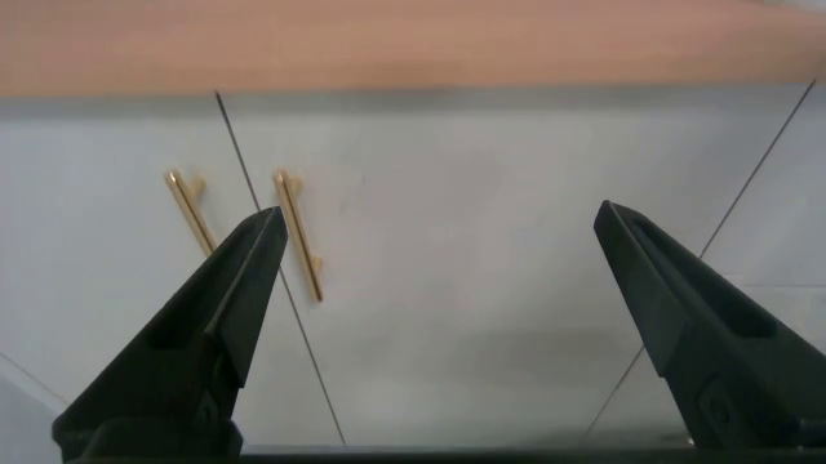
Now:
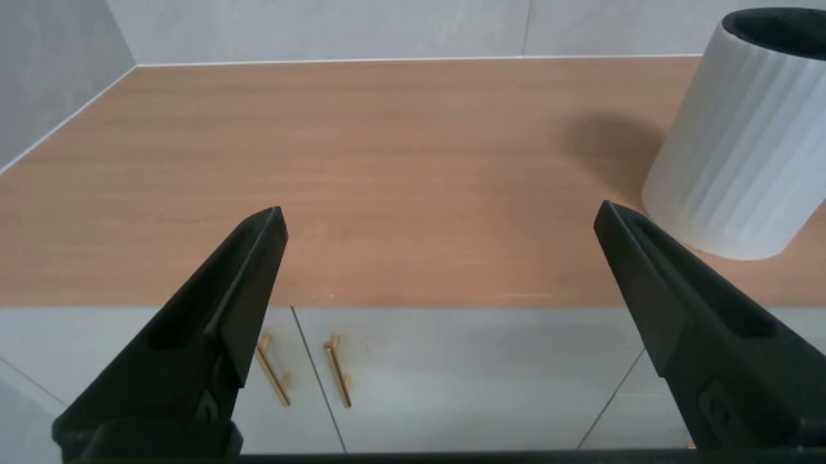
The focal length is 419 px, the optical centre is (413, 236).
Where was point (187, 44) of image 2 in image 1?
out of view
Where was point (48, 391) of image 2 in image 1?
out of view
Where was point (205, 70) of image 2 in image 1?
out of view
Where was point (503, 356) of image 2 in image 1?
[541, 184]
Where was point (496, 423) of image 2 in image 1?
[518, 337]
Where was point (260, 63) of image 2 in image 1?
out of view
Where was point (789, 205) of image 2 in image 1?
out of view
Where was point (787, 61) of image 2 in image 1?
out of view
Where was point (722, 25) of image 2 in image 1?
out of view
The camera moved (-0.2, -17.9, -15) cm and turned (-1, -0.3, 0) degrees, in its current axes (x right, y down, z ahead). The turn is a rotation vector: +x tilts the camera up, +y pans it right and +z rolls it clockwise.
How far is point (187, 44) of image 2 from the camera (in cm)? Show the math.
In image 1: out of view, so can't triangulate
Estimated depth ~ 80.1 cm
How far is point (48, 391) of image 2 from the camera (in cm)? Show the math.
In image 1: out of view, so can't triangulate
Estimated depth ~ 55.4 cm
